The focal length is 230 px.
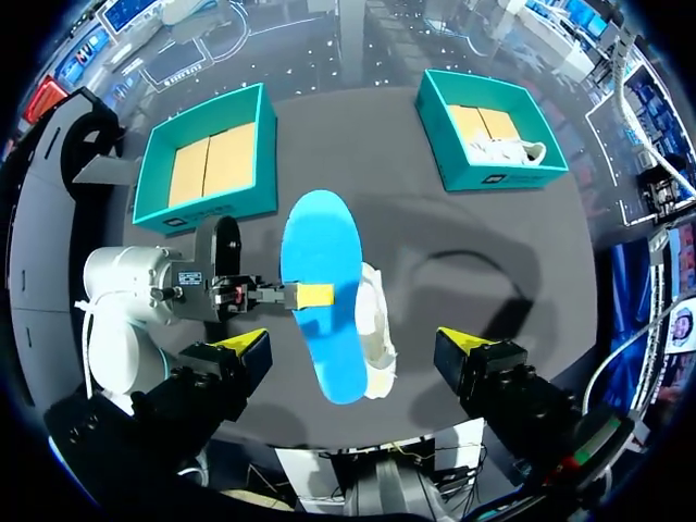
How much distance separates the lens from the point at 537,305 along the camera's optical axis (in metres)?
0.47

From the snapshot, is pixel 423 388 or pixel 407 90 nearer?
pixel 423 388

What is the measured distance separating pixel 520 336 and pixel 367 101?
77.7 cm

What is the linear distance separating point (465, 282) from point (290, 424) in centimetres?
55.1

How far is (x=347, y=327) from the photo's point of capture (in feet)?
0.79

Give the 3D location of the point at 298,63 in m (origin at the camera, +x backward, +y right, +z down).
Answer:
(-0.447, -0.143, -0.491)

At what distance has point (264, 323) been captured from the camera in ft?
1.57

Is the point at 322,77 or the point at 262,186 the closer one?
the point at 262,186

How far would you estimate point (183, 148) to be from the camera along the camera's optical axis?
1.783ft

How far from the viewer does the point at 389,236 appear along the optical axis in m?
0.51

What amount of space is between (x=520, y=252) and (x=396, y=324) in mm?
384

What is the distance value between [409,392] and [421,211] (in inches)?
16.68

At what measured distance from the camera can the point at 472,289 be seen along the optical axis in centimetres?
48.6

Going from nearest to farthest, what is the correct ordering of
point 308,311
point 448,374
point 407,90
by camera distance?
point 448,374 → point 308,311 → point 407,90

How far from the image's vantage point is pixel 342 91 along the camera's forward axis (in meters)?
0.57

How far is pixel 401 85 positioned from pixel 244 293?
2.319 feet

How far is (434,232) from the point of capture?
0.51 metres

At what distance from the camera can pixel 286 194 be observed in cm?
52.2

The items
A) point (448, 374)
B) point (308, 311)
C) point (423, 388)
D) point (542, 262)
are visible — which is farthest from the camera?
point (542, 262)

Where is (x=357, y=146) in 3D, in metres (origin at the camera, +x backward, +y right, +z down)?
(-0.540, 0.011, -0.262)

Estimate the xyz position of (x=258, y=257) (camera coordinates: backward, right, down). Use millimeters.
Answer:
(-500, -217, 15)

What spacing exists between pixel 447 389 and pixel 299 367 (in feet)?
1.17

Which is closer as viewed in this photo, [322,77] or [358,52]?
[358,52]
